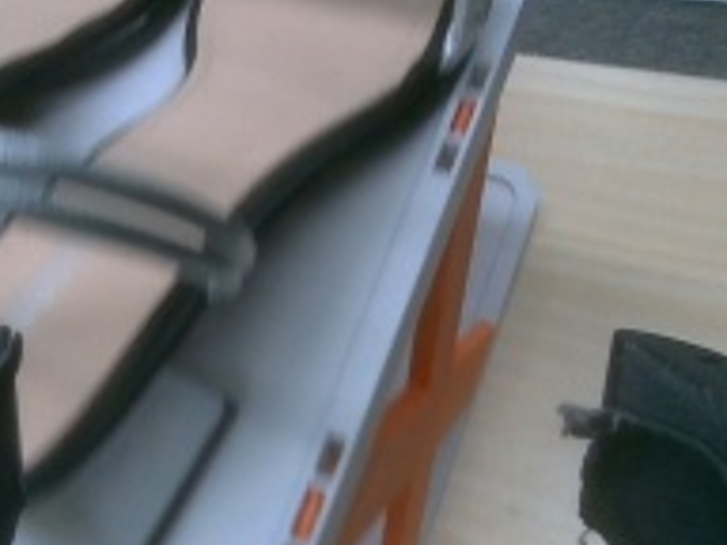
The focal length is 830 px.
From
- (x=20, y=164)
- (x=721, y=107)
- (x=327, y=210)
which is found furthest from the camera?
(x=721, y=107)

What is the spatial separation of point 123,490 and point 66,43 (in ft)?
0.435

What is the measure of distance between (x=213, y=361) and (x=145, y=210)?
5.2 cm

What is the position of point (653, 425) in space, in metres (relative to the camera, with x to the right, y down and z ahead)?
(0.029, 0.016, 0.090)

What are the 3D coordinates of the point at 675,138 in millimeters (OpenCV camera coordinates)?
(141, -61, 412)

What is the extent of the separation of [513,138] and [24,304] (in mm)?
295

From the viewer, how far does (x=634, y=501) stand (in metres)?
0.093

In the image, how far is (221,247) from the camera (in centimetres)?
16.5

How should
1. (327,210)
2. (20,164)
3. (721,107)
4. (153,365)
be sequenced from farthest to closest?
1. (721,107)
2. (327,210)
3. (153,365)
4. (20,164)

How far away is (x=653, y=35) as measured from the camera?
126.3 cm

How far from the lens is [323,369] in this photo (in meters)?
0.193

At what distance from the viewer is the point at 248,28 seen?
229 mm

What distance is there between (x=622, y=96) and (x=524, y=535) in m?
0.219

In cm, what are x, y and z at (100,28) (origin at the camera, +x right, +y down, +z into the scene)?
(-7.8, -7.3, 23.9)

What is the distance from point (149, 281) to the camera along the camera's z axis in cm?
17.9

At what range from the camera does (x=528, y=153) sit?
1.378 ft

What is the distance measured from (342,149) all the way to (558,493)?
0.201m

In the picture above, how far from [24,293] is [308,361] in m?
0.068

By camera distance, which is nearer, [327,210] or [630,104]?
[327,210]

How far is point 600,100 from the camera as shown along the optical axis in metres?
0.427

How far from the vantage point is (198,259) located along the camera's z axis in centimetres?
16.3

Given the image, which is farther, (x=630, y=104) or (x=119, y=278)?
(x=630, y=104)

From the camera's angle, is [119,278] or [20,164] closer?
[20,164]
